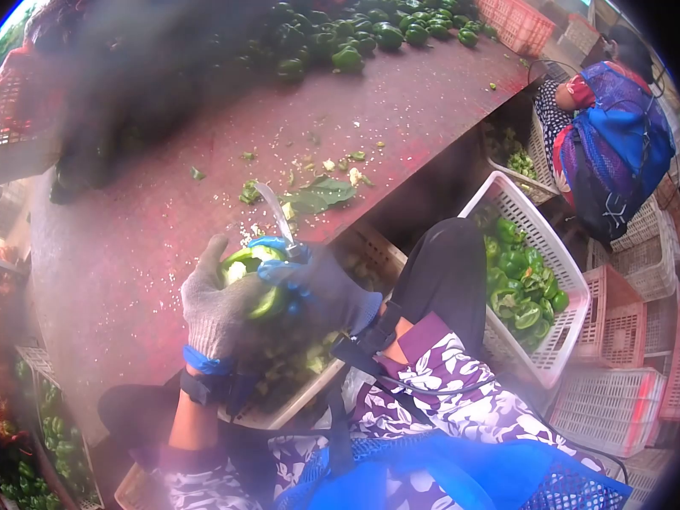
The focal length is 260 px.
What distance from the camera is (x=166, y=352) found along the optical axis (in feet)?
1.200

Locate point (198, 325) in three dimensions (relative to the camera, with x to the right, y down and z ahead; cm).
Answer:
(-15.4, 7.6, 24.9)

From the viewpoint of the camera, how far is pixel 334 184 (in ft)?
1.490

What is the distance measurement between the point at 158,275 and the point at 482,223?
839 millimetres

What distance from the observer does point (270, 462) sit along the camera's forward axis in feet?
1.004

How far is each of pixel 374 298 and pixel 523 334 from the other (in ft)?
2.120

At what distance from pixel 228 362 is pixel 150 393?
10.67 inches

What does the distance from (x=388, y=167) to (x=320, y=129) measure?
16.7 centimetres

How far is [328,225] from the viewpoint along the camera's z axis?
1.437 feet

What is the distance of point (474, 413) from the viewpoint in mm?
238

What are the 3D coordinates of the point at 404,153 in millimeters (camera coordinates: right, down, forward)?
(132, -205, 491)

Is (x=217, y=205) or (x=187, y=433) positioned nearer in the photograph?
(x=187, y=433)

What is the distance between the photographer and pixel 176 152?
1.629 ft

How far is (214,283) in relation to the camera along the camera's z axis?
277 millimetres

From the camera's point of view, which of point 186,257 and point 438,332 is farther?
point 186,257

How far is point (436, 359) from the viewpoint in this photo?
0.273 meters

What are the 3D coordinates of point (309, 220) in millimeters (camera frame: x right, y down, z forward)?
(-52, -58, 441)

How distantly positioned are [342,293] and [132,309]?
0.418 m

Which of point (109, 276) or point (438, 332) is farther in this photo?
point (109, 276)

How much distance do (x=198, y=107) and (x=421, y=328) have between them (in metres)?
0.707

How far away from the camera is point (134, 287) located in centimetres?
39.7
